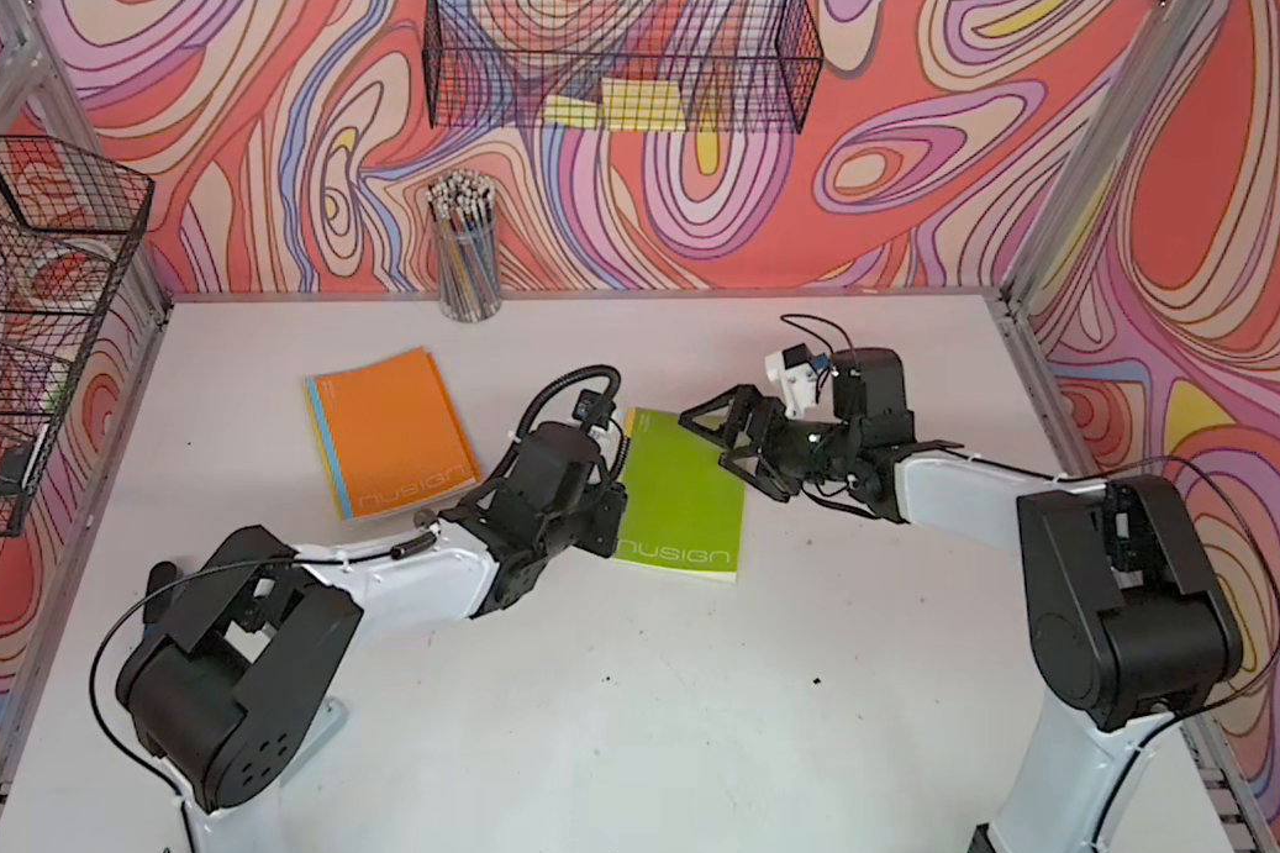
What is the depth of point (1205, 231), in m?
0.90
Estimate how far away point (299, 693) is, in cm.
47.6
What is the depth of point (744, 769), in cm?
85.0
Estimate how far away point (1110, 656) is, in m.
0.51
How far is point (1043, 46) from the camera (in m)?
1.00
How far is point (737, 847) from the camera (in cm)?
80.6
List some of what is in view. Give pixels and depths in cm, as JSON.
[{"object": "remaining cream lined notebook", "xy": [390, 432], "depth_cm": 105.5}, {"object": "metal pen cup", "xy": [468, 228], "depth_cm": 108.9}, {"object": "yellow sticky notes", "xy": [646, 108], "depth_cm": 84.1}]
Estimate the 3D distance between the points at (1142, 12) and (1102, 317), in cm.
34.3
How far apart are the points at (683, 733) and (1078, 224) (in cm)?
80.9
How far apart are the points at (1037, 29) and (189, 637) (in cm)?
102.4
